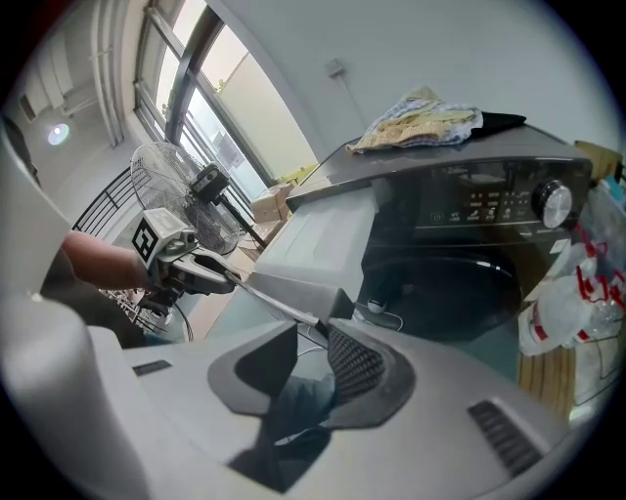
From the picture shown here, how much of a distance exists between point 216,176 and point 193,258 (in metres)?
0.686

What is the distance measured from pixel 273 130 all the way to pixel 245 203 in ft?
4.637

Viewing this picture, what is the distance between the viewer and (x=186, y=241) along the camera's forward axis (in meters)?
0.216

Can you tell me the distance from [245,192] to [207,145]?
0.944 m

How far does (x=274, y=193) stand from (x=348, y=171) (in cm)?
118.7

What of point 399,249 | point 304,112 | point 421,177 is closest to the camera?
point 421,177

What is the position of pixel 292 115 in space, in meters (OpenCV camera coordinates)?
(-0.135, -0.857, 0.757)

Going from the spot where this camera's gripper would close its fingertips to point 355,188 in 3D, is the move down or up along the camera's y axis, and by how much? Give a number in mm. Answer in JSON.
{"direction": "up", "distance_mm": 149}

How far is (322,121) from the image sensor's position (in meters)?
0.730

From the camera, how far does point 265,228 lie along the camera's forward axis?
1.385m

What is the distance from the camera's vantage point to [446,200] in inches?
6.13

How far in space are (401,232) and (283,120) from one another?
1.467 meters

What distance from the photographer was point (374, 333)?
0.079 metres

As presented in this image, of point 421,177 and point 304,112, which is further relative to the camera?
point 304,112

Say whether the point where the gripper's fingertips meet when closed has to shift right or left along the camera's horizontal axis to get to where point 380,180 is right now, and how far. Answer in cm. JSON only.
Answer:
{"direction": "right", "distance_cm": 10.1}

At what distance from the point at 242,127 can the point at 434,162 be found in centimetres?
194.1

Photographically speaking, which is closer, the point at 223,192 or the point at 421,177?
the point at 421,177

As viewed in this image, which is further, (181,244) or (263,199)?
(263,199)

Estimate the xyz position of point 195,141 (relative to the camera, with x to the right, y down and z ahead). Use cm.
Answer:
(-181.7, -164.6, 158.8)

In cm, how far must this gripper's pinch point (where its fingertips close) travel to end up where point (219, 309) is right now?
218.2

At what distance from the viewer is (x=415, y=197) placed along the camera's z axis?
178 mm

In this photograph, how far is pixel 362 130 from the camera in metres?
0.680

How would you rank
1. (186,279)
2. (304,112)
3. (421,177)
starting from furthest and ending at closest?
(304,112) > (186,279) > (421,177)

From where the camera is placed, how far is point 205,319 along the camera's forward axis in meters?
1.681

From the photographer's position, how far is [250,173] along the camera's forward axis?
176.4cm

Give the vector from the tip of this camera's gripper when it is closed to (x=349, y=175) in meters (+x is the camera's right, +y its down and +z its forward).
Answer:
(0.068, -0.179, 0.128)

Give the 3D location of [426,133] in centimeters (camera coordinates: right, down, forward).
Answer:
(17.6, -18.0, 16.0)
